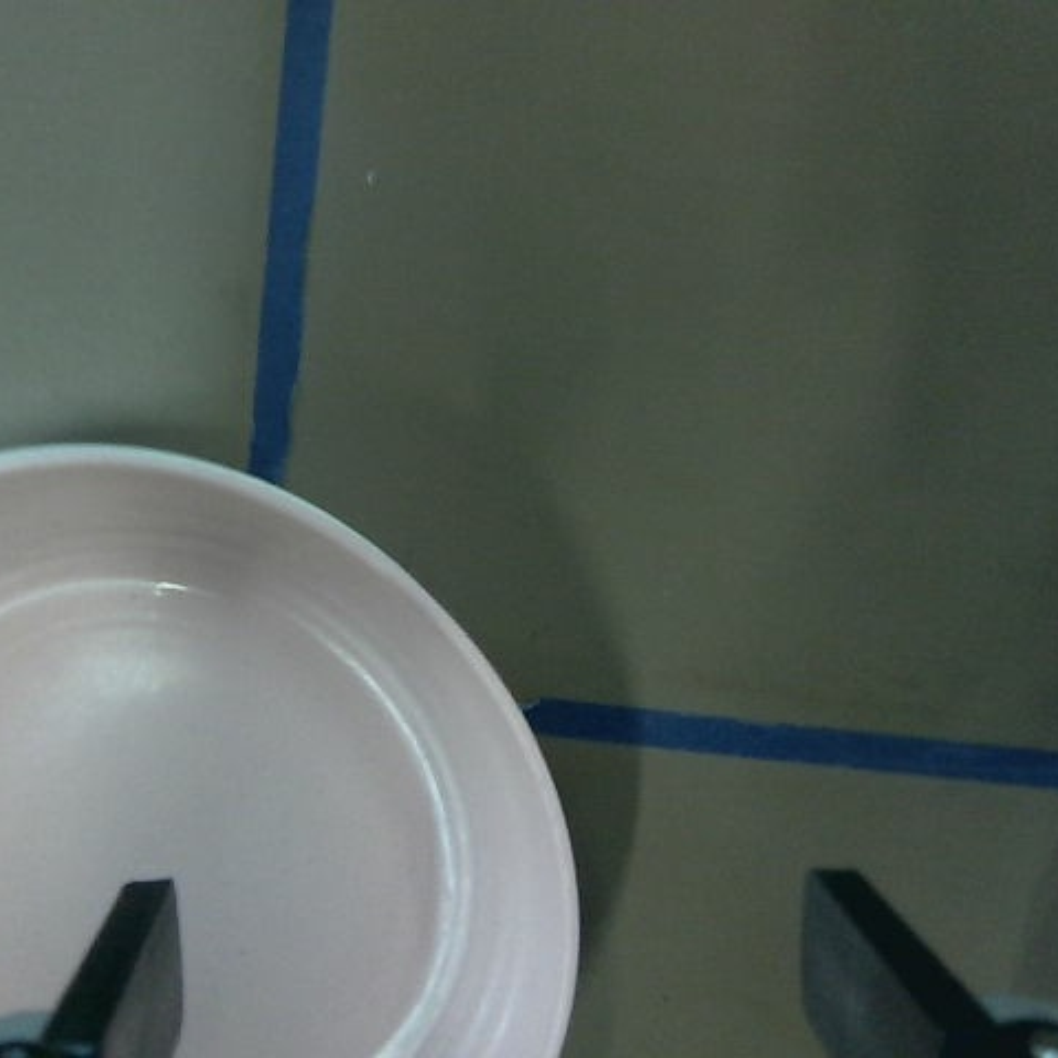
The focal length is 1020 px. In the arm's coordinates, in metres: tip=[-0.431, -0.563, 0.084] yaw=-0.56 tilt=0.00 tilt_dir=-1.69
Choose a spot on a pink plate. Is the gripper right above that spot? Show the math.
Pink plate: pixel (91, 750)
Spot straight below the gripper: (458, 729)
Offset right in the picture ~ -0.090 m
Offset up in the picture ~ -0.003 m
Picture right, in the arm's axes = (cos(yaw), sin(yaw)) = (cos(-0.56), sin(-0.56)) = (0.847, -0.531)
Picture up, in the arm's axes = (-sin(yaw), cos(yaw)) = (0.531, 0.847)
Move = offset right * picture right + offset up * picture up = -0.090 * (0.847, -0.531) + (-0.003) * (0.531, 0.847) = (-0.078, 0.045) m
New position = tip + move = (-0.431, -0.563) + (-0.078, 0.045) = (-0.509, -0.518) m
Distance to move = sqrt((-0.078)**2 + 0.045**2) = 0.090 m
Lined up (within 0.02 m)? 0.090 >= 0.02, so no
